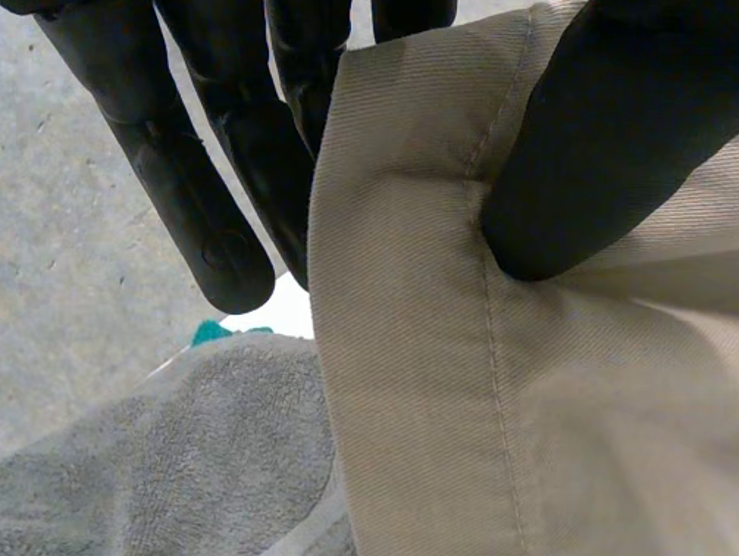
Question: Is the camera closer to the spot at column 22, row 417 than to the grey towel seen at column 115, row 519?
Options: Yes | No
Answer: No

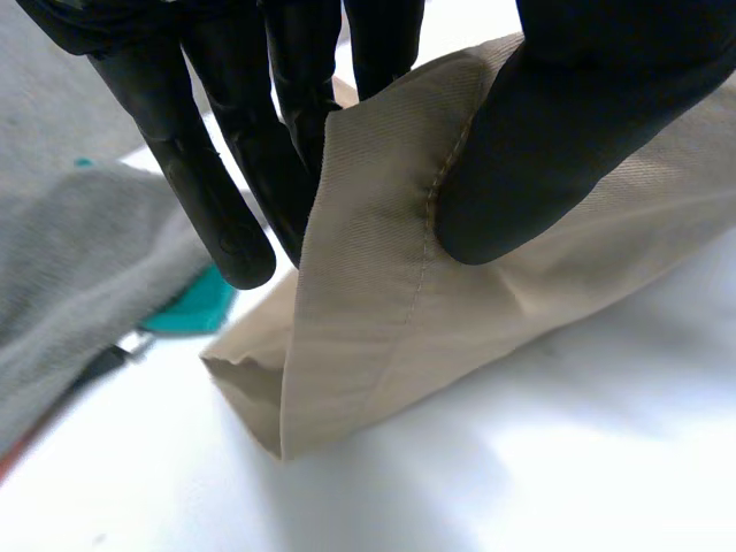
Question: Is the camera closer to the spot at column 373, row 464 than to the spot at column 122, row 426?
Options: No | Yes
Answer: Yes

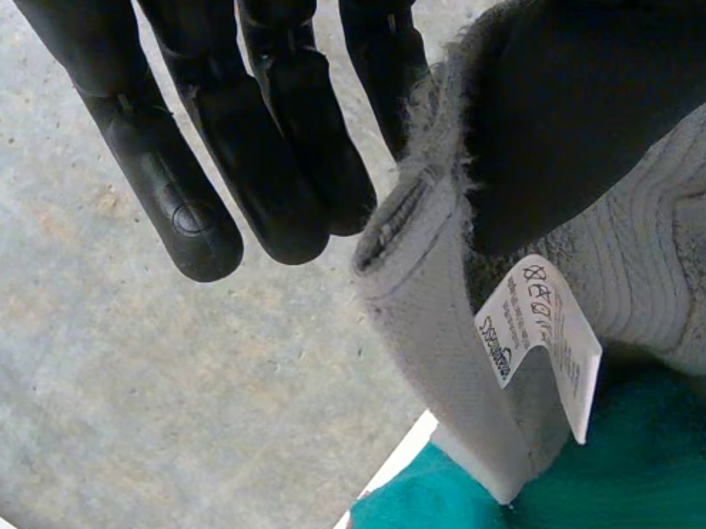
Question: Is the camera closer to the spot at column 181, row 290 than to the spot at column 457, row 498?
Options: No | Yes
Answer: No

